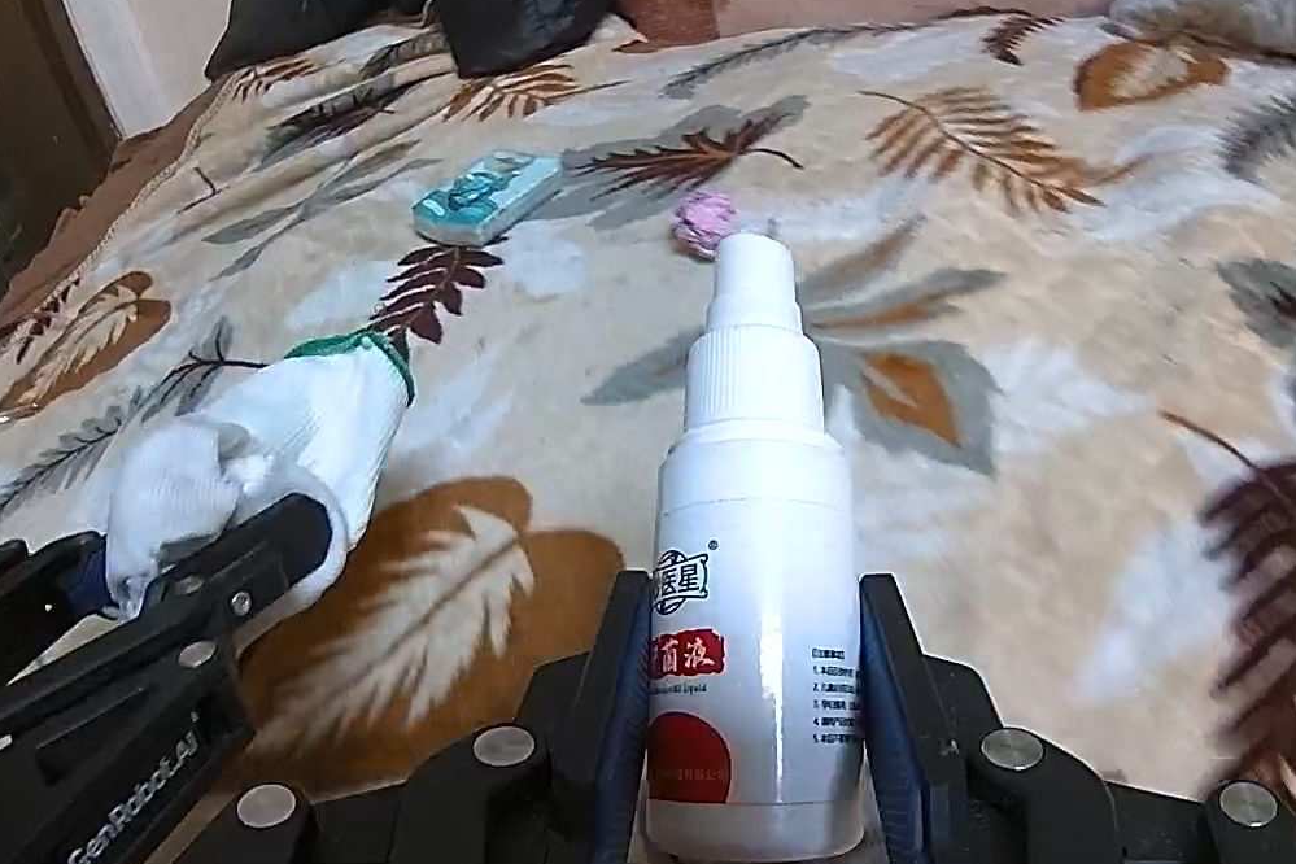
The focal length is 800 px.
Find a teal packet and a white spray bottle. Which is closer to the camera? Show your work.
Teal packet: pixel (487, 195), depth ≈ 39.7 cm
White spray bottle: pixel (756, 532), depth ≈ 10.4 cm
Depths: 10.4 < 39.7
Closer: white spray bottle
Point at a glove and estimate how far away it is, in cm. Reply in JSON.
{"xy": [270, 441], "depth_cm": 17.0}
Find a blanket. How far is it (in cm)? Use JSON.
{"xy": [1217, 337], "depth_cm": 27.6}
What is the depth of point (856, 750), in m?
0.099
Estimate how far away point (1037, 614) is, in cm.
20.7
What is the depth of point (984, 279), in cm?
32.2
